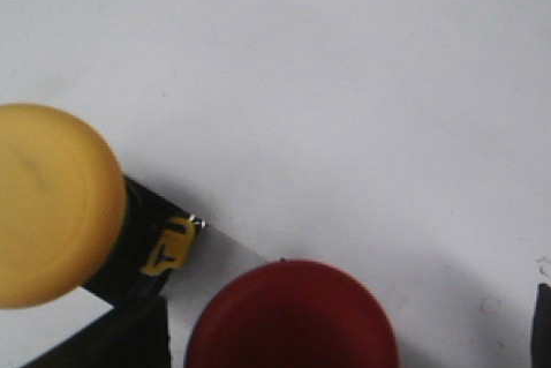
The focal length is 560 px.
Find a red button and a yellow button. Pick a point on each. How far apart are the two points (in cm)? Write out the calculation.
Red button: pixel (292, 361), depth ≈ 10.0 cm
Yellow button: pixel (53, 192), depth ≈ 10.3 cm
Offset in the image plane ≈ 5.2 cm
Depth offset = 10.3 − 10.0 = 0.3 cm
Distance = √(offset in the image plane² + depth offset²) = √(5.2² + 0.3²) = 5.2 cm
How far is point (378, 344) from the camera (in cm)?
10.1
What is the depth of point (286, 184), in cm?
18.2
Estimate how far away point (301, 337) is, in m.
0.100
